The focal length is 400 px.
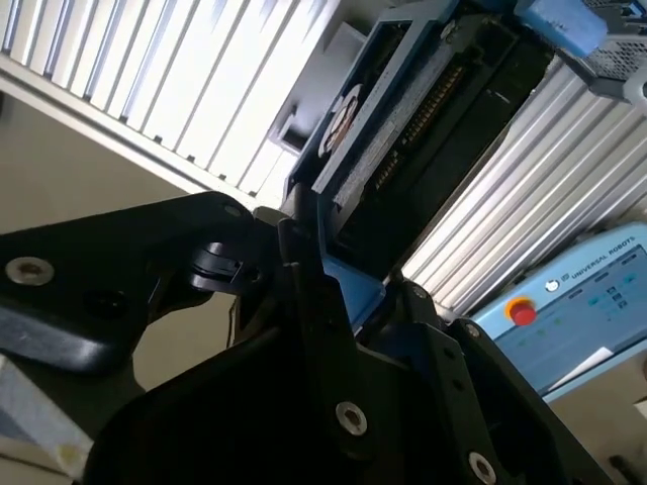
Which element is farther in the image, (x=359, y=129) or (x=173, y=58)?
(x=173, y=58)

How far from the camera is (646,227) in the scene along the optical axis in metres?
0.465

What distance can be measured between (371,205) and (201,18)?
357 millimetres

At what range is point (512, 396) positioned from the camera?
0.095 m

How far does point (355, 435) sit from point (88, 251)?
0.059m

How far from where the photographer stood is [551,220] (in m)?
0.498

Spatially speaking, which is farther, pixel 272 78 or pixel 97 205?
pixel 97 205

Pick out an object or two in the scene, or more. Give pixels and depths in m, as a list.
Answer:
- red button [521,314]: 0.493 m

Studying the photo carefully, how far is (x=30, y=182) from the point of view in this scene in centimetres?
131.4

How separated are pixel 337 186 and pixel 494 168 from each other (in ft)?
1.225

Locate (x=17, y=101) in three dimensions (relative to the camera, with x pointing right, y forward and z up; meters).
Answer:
(-0.927, 1.202, 0.427)

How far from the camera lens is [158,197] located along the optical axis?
133.1cm

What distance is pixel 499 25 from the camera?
11.0 centimetres

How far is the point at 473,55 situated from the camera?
0.114 m

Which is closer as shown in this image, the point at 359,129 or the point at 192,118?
the point at 359,129

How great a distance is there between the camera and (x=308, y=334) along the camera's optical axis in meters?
0.077

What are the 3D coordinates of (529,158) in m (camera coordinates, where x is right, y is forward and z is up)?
(0.238, 0.458, 0.097)

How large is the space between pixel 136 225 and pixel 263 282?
1.43 inches
